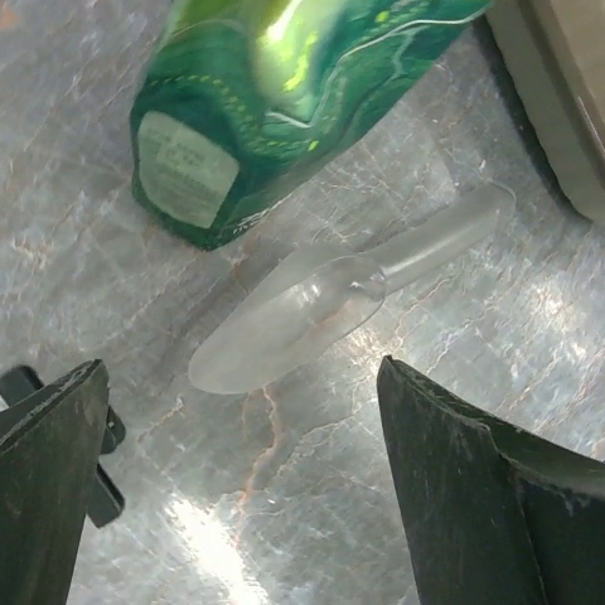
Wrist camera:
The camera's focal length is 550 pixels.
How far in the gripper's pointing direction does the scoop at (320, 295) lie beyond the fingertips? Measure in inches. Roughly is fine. 5
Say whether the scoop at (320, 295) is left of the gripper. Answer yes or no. no
